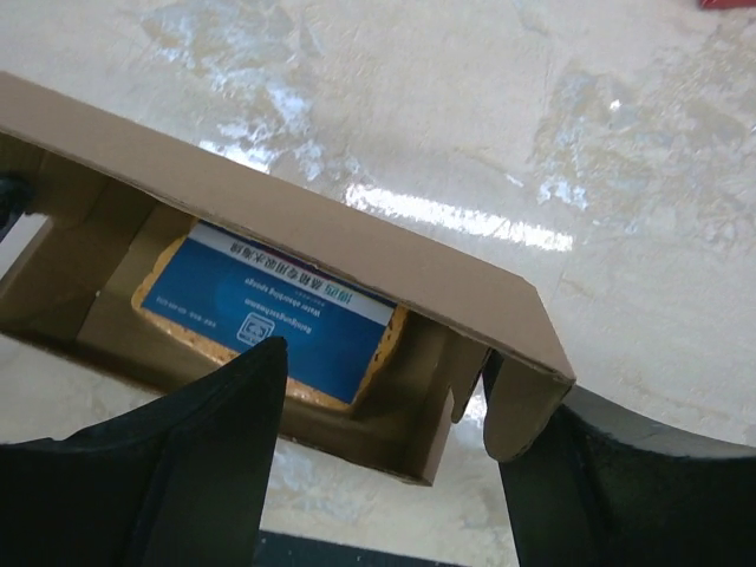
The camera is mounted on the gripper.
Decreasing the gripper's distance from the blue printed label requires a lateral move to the left.
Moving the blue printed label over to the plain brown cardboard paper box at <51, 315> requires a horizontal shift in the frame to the left.
